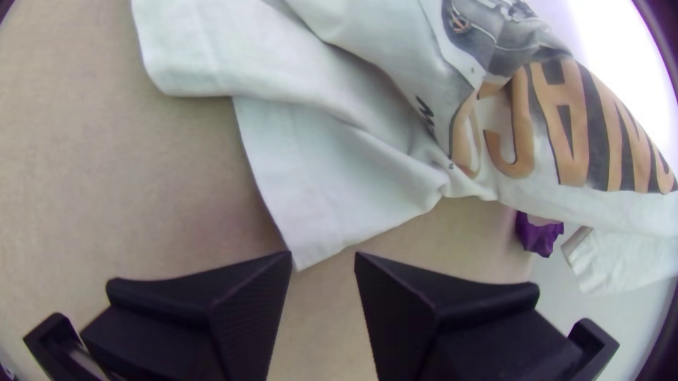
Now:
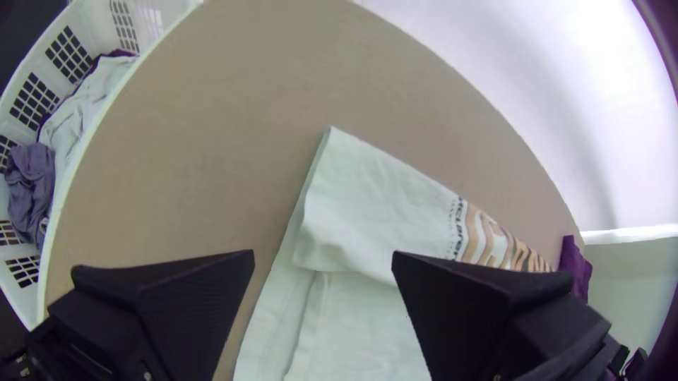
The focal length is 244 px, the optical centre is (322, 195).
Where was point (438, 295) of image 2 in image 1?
on the gripper
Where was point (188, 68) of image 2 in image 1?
out of view
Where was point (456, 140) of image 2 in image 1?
out of view
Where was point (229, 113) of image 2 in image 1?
out of view
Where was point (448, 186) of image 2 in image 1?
out of view
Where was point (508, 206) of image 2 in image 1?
out of view
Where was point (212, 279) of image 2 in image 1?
on the gripper
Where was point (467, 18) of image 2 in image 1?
out of view
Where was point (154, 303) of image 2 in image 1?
on the gripper
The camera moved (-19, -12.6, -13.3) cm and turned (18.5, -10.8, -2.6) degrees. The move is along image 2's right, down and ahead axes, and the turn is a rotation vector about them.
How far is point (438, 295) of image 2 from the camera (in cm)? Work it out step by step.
Same point in image 1: it moves with the camera, so can't triangulate
Depth ≈ 7.1 cm
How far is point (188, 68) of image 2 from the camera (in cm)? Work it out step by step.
Same point in image 1: out of view, so can't triangulate
Depth ≈ 20.5 cm
